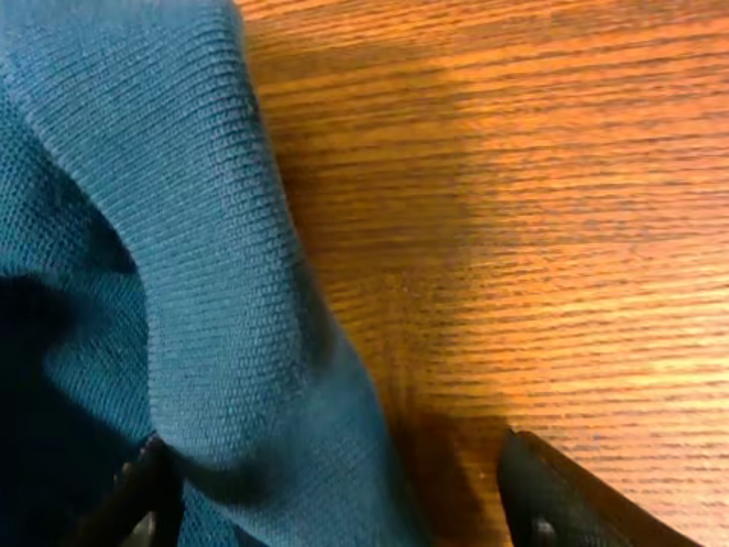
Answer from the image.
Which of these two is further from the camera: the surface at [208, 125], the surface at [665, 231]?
When the surface at [208, 125] and the surface at [665, 231] are compared by camera distance, the farther is the surface at [665, 231].
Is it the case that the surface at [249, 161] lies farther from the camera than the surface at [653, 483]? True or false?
false
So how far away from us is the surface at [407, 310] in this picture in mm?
From the lens, the surface at [407, 310] is about 104mm away.
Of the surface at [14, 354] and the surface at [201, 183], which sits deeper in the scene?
As for the surface at [14, 354] and the surface at [201, 183], the farther away is the surface at [14, 354].
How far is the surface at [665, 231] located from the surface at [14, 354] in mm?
Measured point to point, the surface at [665, 231] and the surface at [14, 354] are 137mm apart.
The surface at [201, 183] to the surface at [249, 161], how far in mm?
In the real scene, the surface at [201, 183] and the surface at [249, 161] are separated by 8mm, point to point.
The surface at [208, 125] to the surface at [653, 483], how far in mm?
As the crow flies, the surface at [208, 125] to the surface at [653, 483] is 102mm.
